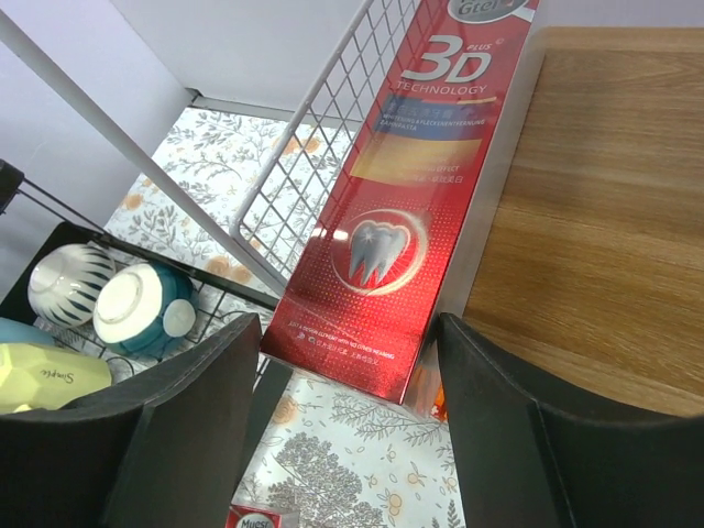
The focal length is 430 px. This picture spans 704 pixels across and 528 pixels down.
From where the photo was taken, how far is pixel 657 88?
18.7 cm

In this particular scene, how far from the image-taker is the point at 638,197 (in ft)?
0.556

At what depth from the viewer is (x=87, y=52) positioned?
613 millimetres

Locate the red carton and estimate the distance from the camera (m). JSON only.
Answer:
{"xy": [406, 199], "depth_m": 0.159}

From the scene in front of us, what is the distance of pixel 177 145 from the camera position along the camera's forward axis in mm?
690

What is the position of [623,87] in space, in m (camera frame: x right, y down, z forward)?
(0.122, -0.082, 0.193)

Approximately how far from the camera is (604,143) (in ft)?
0.604

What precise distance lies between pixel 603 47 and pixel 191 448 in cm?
24.0

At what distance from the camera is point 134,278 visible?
468 mm

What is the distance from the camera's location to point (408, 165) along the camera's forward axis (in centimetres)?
16.5

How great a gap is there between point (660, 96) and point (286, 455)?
1.316ft

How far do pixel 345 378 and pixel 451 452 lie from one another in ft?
0.938

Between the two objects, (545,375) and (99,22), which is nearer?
(545,375)

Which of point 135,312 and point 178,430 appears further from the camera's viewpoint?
point 135,312

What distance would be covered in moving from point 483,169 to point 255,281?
38.5 centimetres

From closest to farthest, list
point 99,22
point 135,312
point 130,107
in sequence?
1. point 135,312
2. point 99,22
3. point 130,107

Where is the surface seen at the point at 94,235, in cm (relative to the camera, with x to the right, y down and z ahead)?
(-34.0, -4.3, 56.5)

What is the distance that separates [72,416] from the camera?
6.0cm
